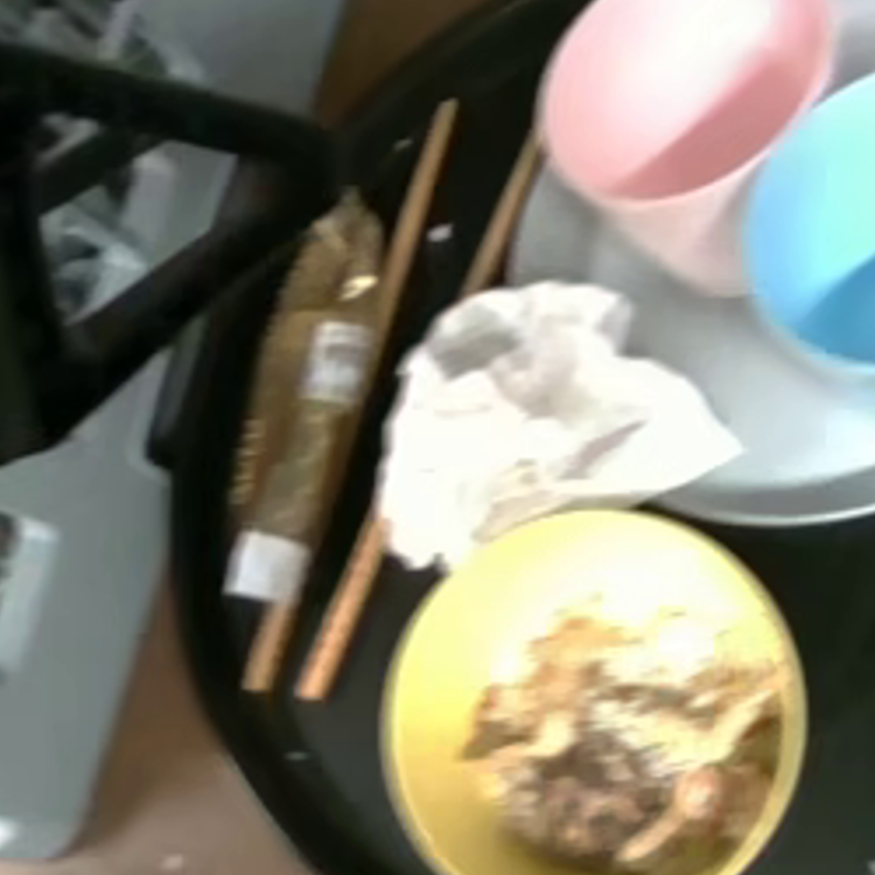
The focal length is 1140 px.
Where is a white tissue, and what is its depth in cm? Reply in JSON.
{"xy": [544, 428], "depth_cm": 33.8}
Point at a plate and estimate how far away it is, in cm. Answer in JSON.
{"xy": [838, 456], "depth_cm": 34.0}
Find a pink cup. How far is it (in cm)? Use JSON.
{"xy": [691, 64], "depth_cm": 30.9}
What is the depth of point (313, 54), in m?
0.484
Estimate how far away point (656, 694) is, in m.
0.338
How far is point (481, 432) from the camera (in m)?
0.352
